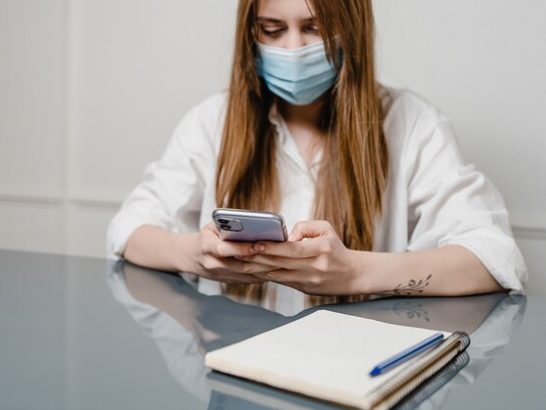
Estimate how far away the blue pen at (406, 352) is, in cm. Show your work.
Edge pixels: (368, 375), (443, 335)
Physical size across the view ≈ 8.1 cm
Apparent size = sqrt((443 - 368)^2 + (375 - 335)^2) = 85 px
Focal length ≈ 660 px
Distance from the camera = focal length * physical size / apparent size = 660 * 8.1 / 85 = 62.9 cm
